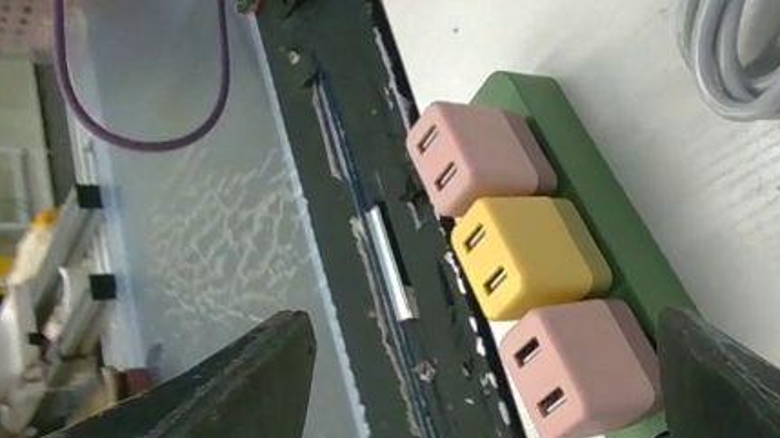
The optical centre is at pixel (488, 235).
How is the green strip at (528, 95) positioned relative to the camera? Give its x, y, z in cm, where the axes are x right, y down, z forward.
(1.6, -5.9, 32.8)

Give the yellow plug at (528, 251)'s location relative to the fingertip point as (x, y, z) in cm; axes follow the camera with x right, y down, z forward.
(1.5, -1.1, 11.5)

